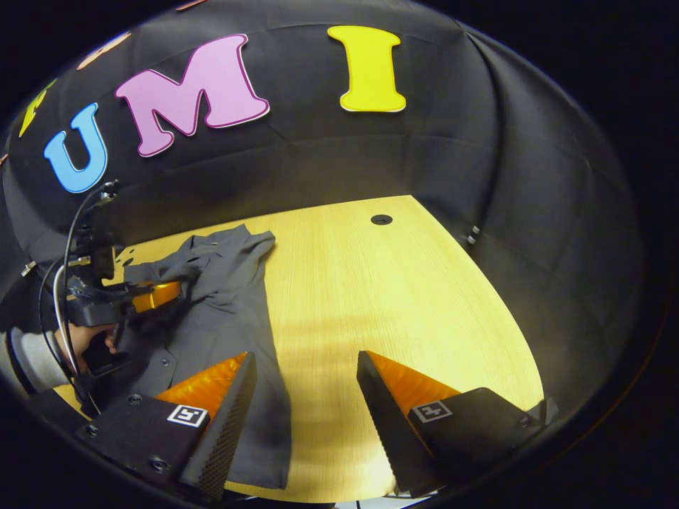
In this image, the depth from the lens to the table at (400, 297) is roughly 333 mm.
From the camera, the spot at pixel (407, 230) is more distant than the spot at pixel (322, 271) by 83 mm.
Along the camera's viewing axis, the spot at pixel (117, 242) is 524 mm out.
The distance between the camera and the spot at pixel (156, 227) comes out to 573 mm.
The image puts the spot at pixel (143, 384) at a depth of 199 mm.
